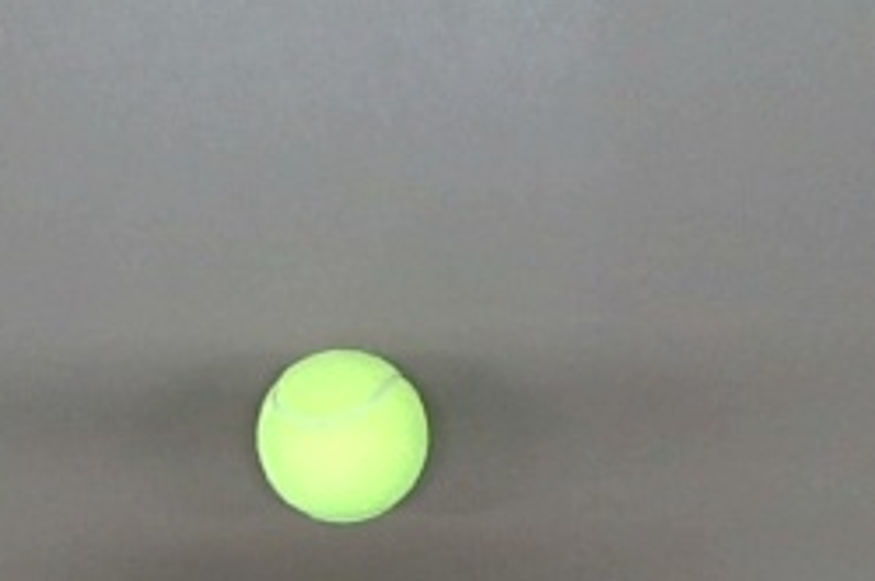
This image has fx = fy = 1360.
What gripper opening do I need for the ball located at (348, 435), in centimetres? 6.4 centimetres
